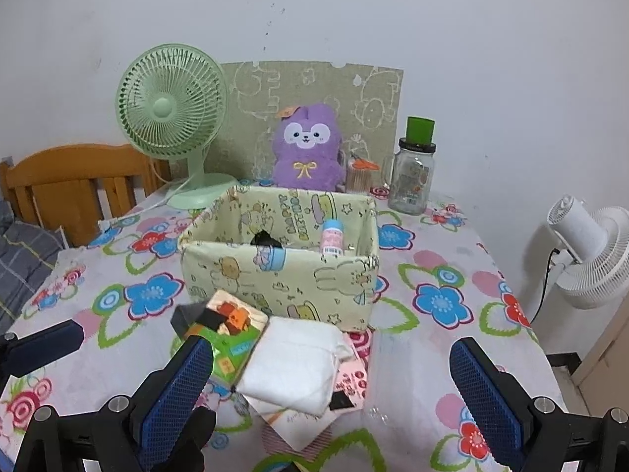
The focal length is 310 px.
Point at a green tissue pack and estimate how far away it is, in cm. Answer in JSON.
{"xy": [229, 326], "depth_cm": 24.1}
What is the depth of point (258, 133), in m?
0.66
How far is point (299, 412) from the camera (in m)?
0.23
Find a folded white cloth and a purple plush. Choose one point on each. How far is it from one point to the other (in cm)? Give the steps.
Folded white cloth: pixel (294, 367), depth: about 23.4 cm
Purple plush: pixel (309, 147), depth: about 56.2 cm
Gap in the image plane: about 29.6 cm
Depth gap = 56.2 - 23.4 = 32.8 cm
Straight-line distance = sqrt(gap in the image plane^2 + depth gap^2) = sqrt(29.6^2 + 32.8^2) = 44.2 cm
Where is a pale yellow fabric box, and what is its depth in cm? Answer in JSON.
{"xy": [279, 276], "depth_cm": 27.7}
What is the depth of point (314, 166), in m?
0.56
